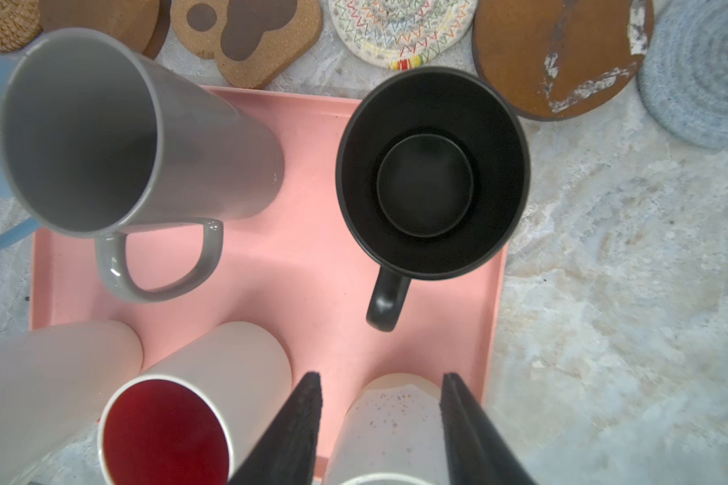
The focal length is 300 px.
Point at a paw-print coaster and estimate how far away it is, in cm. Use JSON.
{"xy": [245, 12], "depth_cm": 22.4}
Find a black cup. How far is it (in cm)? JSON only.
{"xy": [434, 159], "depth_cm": 21.2}
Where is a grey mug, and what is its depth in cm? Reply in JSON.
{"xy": [77, 159], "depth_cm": 15.0}
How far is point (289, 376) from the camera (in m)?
0.23
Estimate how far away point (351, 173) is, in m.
0.14
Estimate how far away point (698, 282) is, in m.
0.20
